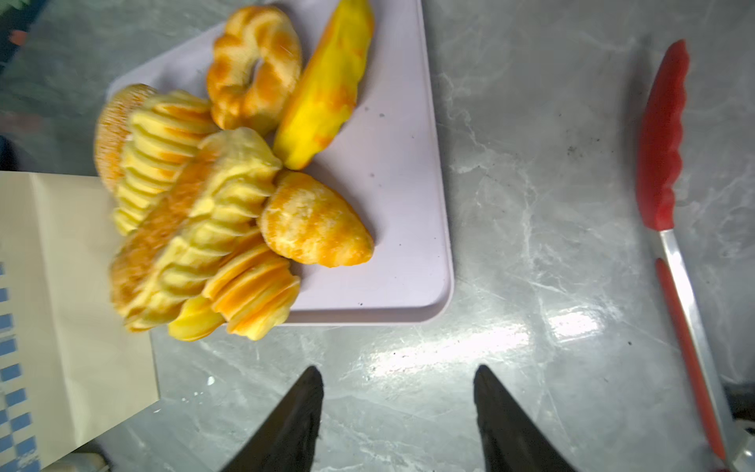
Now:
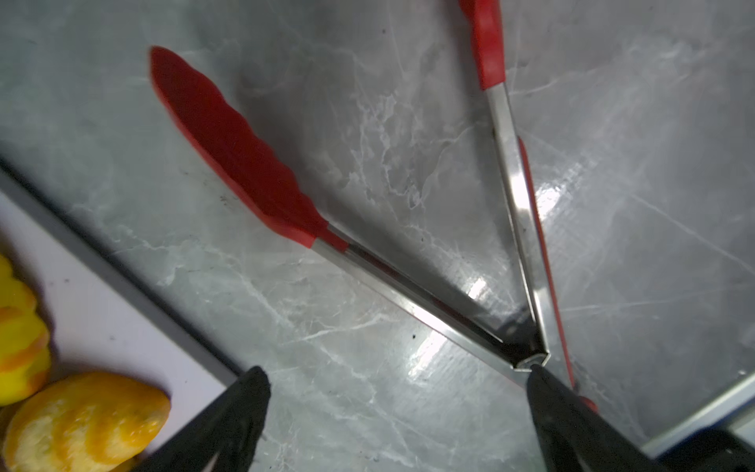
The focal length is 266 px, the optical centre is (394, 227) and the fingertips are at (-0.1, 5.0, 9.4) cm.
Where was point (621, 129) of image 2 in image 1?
out of view
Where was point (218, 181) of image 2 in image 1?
[581, 136]
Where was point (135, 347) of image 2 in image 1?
[384, 194]
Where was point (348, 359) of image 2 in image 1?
[553, 322]
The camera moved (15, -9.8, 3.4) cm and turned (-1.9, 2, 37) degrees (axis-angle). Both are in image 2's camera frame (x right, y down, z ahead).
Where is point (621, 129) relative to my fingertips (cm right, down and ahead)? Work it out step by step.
Same point in image 1: out of view, so can't triangulate
Estimated depth: about 10.6 cm
Right of the camera: about 9.1 cm
Down from the camera: about -3.7 cm
Offset = (right, down, depth) - fingertips = (9.1, -3.7, 10.6) - (-0.1, 5.0, 9.4) = (9.2, -8.7, 1.2) cm
Between the fingers? no
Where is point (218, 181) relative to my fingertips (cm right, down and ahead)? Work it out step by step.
Same point in image 1: (581, 136)
Lens distortion: small
Corrected for the turn = (581, 136) rotated by (1.9, -2, -37) degrees = (477, 36)
Disparity in x = 477 - 218 = 259 px
Pixels from centre = 477 - 394 = 83 px
Depth = (focal length * move right - pixels from centre * move ahead) / disparity = (266 * 15 - 83 * 3.4) / 259 = (3990 - 282.2) / 259 = 3707.8 / 259 = 14.3 cm
Right of the camera: about -9.6 cm
Down from the camera: about -2.4 cm
Offset = (right, down, depth) - fingertips = (-9.6, -2.4, 14.3) - (-0.1, 5.0, 9.4) = (-9.5, -7.4, 4.9) cm
Between the fingers? no
